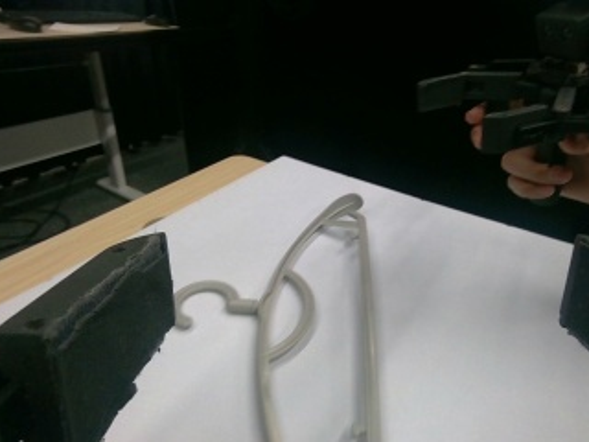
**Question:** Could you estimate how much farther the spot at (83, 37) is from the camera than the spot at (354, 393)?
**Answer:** Approximately 34.5 inches

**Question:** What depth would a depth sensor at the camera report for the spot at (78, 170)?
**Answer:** Approximately 85.8 inches

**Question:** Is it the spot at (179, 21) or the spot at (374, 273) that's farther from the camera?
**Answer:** The spot at (179, 21)

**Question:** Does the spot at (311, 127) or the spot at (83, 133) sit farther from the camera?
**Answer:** The spot at (83, 133)

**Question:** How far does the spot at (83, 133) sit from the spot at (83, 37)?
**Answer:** Approximately 27.9 inches

